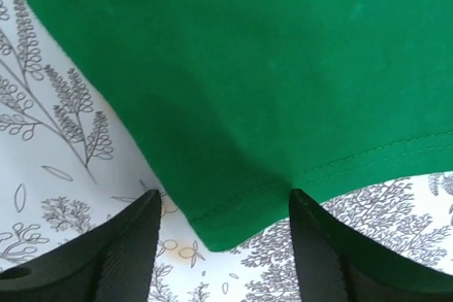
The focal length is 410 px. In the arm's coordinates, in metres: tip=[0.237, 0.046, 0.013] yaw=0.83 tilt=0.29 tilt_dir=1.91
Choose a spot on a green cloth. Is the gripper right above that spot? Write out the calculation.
Green cloth: pixel (324, 43)
Spot straight below the gripper: (223, 193)
Error right in the image ~ 0.031 m
Error up in the image ~ 0.057 m
Image right, in the arm's axes = (cos(yaw), sin(yaw)) = (cos(0.83), sin(0.83)) = (0.675, 0.738)
Image up, in the arm's axes = (-sin(yaw), cos(yaw)) = (-0.738, 0.675)
Move = error right * image right + error up * image up = 0.031 * (0.675, 0.738) + 0.057 * (-0.738, 0.675) = (-0.021, 0.061) m
Goal = tip + move = (0.237, 0.046) + (-0.021, 0.061) = (0.216, 0.107) m
Distance to move = sqrt((-0.021)**2 + 0.061**2) = 0.065 m
Lined up (within 0.02 m)? 0.065 >= 0.02, so no
